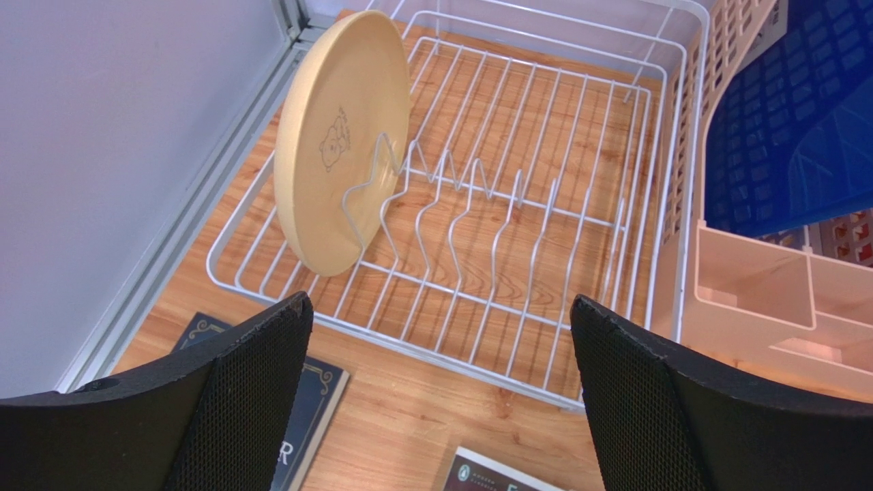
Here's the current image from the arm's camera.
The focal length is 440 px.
The gripper tips — how far from the dish rack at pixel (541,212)? No need to be exact.

32 cm

Am I, at my fingertips, closer than 9.8 cm to the tan plate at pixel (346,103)? Reply YES or NO.

NO

how far do the fingers have to go forward to get to the blue book at pixel (319,387)
No need to be exact.

6 cm

The blue book at pixel (319,387), left of the hand or right of it?

Left

